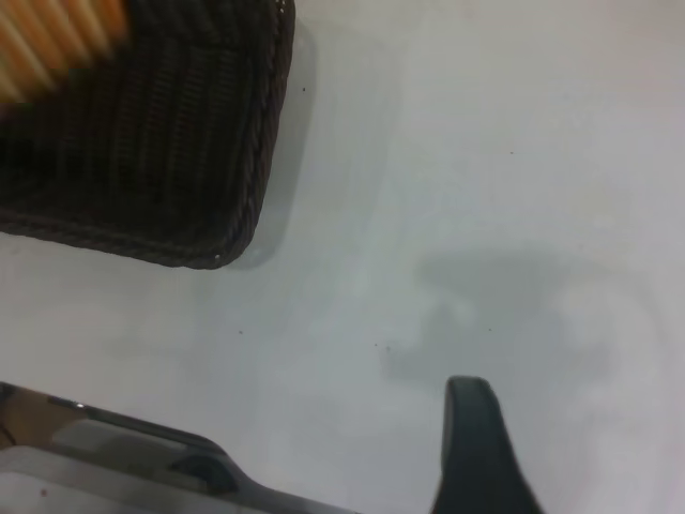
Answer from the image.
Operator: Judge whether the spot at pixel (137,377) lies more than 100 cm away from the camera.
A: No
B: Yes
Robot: A
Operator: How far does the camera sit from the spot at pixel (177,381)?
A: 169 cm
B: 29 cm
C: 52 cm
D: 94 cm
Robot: C
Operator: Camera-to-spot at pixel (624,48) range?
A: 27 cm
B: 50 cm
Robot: B
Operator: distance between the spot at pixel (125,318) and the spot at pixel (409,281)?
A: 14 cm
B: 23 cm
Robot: B
